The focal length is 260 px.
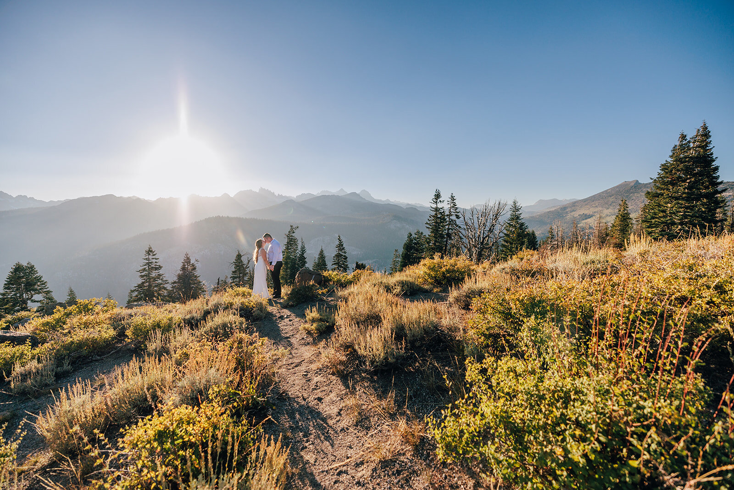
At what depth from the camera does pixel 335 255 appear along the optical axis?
129 feet

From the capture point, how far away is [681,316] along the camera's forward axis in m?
2.40

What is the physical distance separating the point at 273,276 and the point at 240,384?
7.00m

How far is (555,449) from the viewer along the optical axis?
161 cm

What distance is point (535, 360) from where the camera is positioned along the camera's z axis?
2.48 metres

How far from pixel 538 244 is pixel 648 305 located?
2313 inches

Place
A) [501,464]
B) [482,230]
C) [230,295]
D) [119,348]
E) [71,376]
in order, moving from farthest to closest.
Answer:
[482,230]
[230,295]
[119,348]
[71,376]
[501,464]

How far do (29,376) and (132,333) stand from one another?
5.22 ft

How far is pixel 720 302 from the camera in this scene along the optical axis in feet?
9.29

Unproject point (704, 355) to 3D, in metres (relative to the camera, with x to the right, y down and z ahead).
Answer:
(4.17, 1.36, 3.17)

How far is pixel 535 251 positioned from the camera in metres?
10.2

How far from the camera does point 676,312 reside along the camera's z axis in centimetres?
281

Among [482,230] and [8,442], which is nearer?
[8,442]

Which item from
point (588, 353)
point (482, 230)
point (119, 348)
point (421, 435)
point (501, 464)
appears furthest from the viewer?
point (482, 230)

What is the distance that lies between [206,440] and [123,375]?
3.80 metres

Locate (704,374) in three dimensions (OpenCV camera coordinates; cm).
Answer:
(385, 148, 293)

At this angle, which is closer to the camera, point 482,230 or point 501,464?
point 501,464

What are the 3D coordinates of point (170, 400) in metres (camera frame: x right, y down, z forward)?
(-2.29, 1.81, 2.99)

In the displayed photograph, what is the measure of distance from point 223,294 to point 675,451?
11.8 m

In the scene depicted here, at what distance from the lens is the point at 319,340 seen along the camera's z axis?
6160 mm

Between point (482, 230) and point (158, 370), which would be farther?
point (482, 230)

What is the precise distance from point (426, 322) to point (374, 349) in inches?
49.8

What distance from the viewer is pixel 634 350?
262cm
